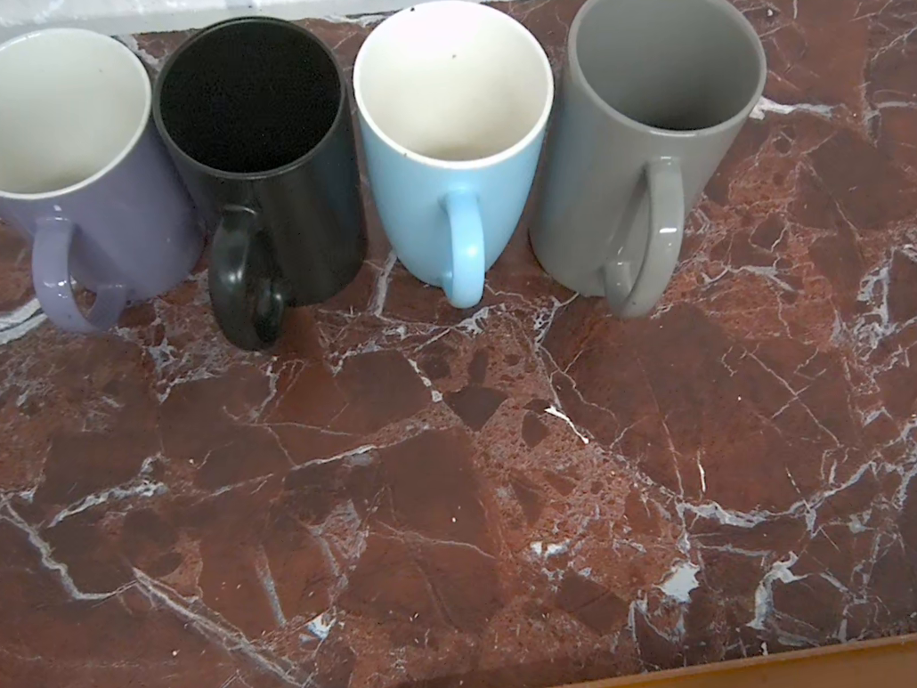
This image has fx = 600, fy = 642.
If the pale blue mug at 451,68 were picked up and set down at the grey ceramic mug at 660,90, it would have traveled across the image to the right.
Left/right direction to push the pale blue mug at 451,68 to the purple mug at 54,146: left.
